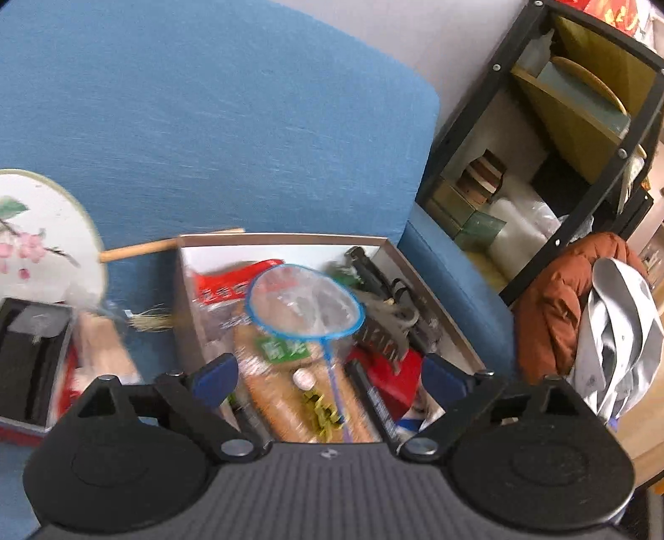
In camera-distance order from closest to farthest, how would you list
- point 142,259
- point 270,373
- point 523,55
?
point 270,373 → point 142,259 → point 523,55

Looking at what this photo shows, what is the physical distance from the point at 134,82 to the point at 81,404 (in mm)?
237

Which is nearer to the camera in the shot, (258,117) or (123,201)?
(123,201)

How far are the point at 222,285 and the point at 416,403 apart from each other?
19.0cm

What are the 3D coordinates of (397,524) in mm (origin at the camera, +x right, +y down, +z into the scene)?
(11, 41, 37)

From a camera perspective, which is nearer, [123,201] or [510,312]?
[123,201]

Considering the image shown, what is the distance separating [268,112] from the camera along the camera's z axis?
0.264 m

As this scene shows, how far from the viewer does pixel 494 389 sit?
0.083 m

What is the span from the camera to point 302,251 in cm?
32.9

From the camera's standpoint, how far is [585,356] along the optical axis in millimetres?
270

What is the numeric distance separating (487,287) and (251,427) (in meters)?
0.382

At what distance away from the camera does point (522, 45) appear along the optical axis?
1.252ft

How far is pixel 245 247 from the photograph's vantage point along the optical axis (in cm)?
28.4

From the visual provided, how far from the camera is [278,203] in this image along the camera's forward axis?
31.7 cm

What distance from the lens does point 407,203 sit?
0.432 metres

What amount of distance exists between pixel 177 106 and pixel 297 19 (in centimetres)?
14.6

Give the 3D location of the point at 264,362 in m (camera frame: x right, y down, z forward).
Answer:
(-0.046, 0.063, 0.205)

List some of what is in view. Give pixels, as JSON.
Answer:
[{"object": "blue net", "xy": [306, 303]}]
